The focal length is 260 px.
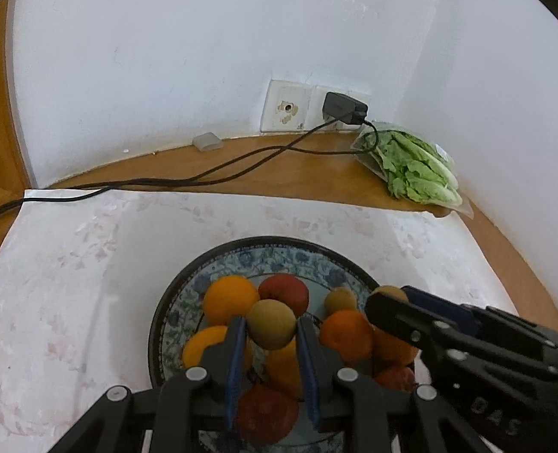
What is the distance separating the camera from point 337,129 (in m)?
0.486

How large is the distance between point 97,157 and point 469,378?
36.4 centimetres

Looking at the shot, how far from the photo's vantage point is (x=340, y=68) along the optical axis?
0.392 m

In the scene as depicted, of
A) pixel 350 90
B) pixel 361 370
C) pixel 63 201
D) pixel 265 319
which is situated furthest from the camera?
pixel 350 90

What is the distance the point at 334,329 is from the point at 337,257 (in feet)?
0.240

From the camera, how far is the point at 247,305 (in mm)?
140

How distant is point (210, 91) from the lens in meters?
0.299

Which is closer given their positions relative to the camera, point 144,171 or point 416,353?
point 416,353

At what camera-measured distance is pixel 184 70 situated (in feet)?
0.841

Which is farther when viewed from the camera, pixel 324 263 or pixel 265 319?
pixel 324 263

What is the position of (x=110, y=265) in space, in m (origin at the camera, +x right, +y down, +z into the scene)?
(-0.127, 0.026, 0.168)

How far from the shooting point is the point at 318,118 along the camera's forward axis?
1.429 ft

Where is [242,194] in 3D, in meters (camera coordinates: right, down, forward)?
(-0.038, -0.034, 0.274)

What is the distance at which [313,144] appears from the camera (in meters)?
0.414

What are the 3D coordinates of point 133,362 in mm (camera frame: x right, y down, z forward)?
(-87, 79, 124)

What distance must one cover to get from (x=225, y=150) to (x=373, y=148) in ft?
0.685

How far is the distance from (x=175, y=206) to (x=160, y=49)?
0.183 meters

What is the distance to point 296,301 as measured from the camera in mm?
153

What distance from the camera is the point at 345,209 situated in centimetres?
29.6

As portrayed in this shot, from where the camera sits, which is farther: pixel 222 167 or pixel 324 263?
pixel 222 167

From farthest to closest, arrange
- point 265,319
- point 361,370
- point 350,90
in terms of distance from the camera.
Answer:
point 350,90 > point 361,370 > point 265,319

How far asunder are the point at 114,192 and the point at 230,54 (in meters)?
0.217

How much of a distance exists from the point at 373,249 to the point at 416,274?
55 mm
